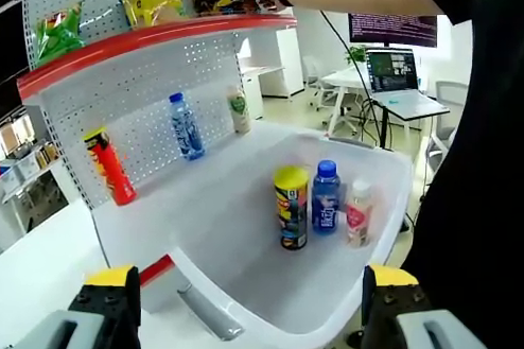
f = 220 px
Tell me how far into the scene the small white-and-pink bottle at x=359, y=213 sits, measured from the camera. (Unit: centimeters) 42.2
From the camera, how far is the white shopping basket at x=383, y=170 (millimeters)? 411
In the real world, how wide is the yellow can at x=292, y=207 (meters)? 0.062
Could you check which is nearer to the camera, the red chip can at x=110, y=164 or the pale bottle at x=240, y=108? red chip can
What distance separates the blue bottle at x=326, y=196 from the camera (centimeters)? 46.0
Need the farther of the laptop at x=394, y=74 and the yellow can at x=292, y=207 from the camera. laptop
